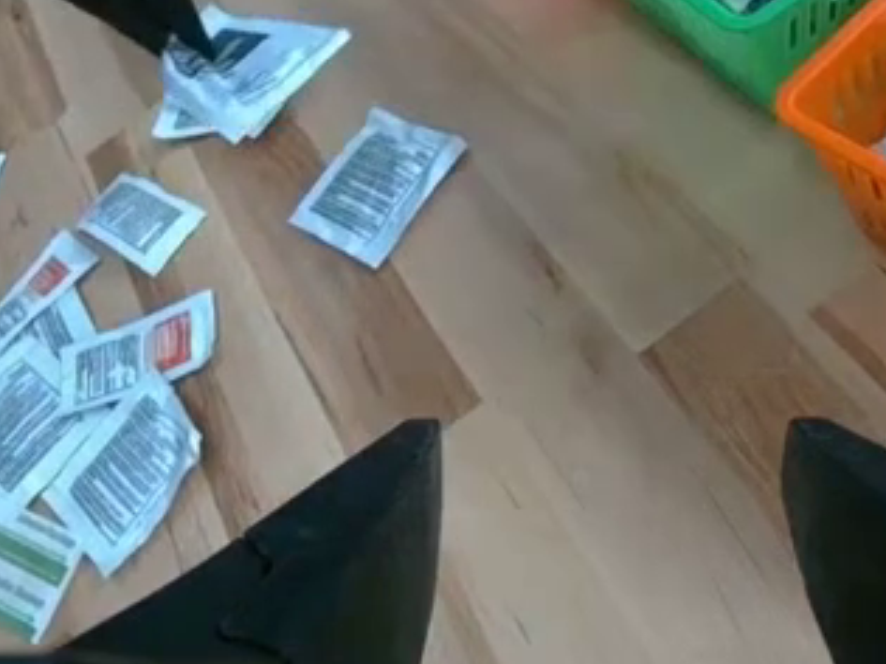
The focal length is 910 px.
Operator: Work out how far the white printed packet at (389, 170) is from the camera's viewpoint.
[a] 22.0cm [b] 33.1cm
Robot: b
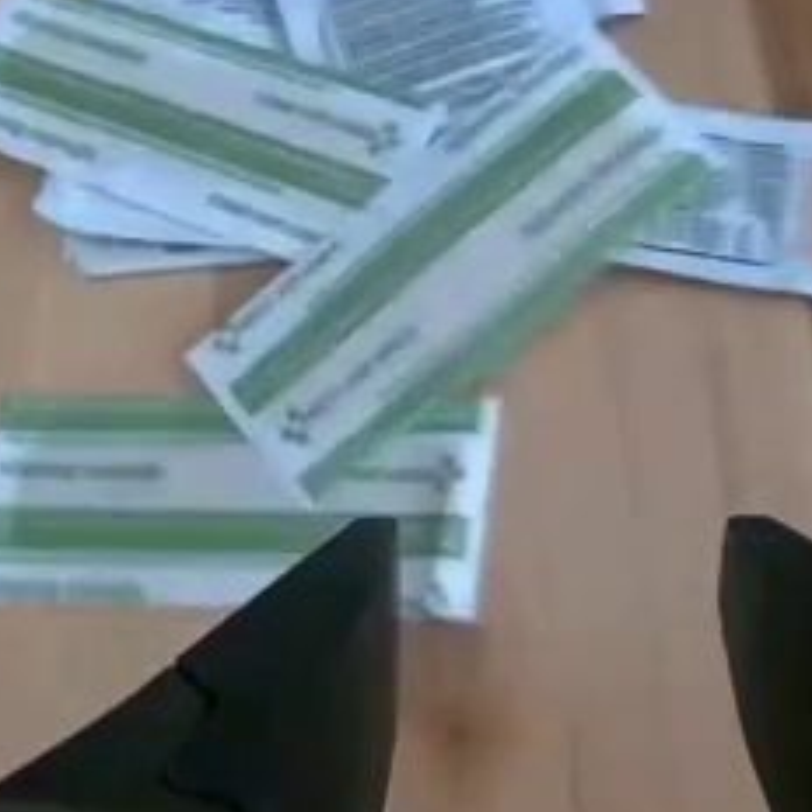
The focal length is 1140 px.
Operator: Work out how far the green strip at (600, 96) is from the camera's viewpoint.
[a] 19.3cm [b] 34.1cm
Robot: a
